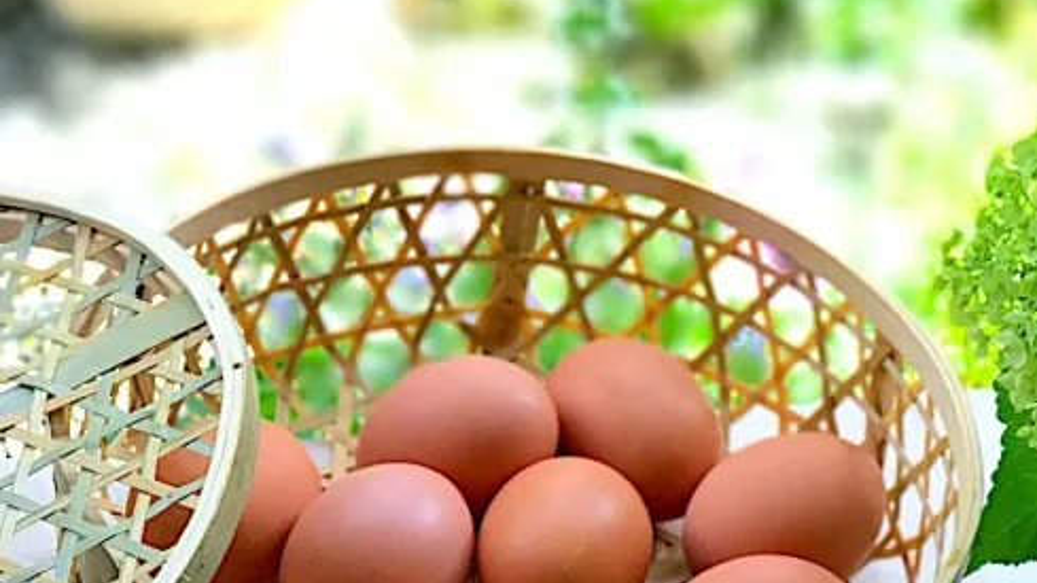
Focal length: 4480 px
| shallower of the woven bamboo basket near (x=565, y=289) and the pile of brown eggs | The pile of brown eggs. |
